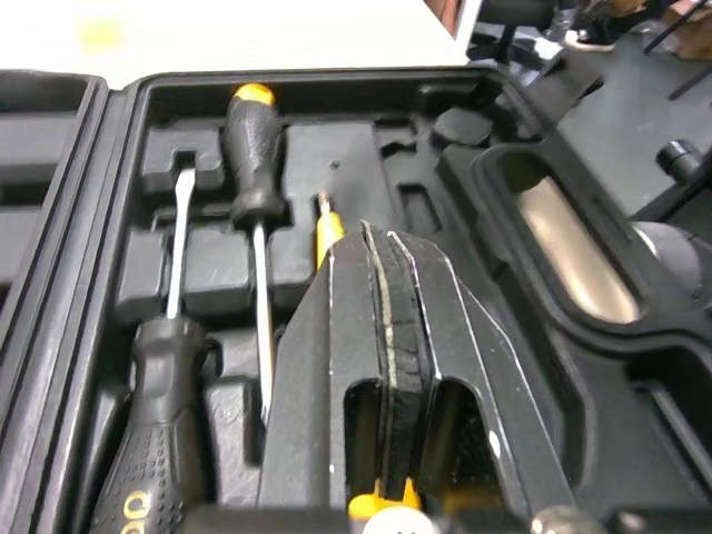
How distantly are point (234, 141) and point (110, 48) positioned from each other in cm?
17.5

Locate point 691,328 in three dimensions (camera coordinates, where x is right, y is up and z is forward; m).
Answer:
(0.108, -0.021, 0.139)

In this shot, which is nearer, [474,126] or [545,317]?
[545,317]

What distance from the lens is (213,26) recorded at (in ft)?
1.047

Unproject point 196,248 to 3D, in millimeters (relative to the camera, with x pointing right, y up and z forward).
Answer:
(-55, 5, 148)

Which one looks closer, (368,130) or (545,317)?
(545,317)

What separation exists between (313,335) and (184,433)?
0.060 metres

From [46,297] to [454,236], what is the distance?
0.139m

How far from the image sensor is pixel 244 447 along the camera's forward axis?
0.345 ft

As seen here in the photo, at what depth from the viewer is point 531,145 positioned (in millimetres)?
204

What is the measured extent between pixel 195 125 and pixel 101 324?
0.119 metres

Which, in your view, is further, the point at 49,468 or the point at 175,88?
the point at 175,88

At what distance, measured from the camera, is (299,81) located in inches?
8.32

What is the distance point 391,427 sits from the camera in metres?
0.061

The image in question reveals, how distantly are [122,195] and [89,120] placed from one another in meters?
0.058

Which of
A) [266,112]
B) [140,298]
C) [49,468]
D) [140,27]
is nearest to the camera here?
[49,468]

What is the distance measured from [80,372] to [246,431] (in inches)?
1.88

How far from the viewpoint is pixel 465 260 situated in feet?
0.542

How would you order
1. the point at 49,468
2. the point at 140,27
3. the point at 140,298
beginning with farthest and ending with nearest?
the point at 140,27 → the point at 140,298 → the point at 49,468

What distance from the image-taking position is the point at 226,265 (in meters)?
0.145

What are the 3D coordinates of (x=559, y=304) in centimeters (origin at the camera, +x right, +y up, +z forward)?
(6.8, -1.3, 14.6)

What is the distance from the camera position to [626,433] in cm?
11.7

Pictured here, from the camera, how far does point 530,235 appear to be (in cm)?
16.6
